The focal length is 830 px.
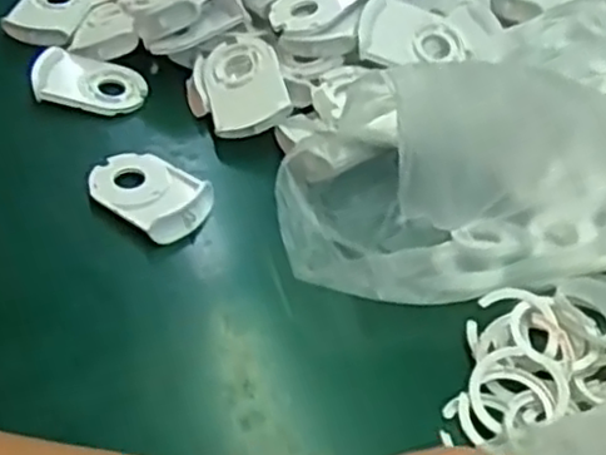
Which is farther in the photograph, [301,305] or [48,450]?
[301,305]

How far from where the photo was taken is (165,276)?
0.518m

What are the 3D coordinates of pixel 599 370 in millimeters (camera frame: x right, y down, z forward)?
(167, 81, 485)

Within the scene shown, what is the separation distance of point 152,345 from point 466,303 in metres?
0.187

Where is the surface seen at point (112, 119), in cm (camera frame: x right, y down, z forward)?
(-14.4, -8.1, 61.9)

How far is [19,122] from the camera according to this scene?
607 millimetres

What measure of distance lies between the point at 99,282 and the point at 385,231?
0.623 feet

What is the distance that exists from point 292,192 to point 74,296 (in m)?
0.153

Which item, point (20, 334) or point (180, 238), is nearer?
point (20, 334)

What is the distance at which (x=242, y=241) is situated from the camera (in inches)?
21.17

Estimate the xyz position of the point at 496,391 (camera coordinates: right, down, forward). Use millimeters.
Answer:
(108, 91, 474)

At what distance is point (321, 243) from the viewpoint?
1.732ft

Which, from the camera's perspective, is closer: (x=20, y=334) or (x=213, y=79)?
(x=20, y=334)

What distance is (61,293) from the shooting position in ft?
1.628

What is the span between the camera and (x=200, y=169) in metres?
0.591

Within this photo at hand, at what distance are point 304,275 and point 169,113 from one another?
20.5 cm

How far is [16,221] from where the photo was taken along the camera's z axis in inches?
20.87

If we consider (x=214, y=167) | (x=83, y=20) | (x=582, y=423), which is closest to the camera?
(x=582, y=423)

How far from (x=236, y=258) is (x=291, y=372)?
7.9cm

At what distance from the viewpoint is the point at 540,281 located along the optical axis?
512mm

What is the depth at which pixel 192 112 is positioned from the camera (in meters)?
0.629

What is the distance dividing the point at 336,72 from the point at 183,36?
0.121 meters

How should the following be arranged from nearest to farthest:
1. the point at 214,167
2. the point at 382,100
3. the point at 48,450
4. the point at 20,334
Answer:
the point at 48,450 → the point at 20,334 → the point at 382,100 → the point at 214,167
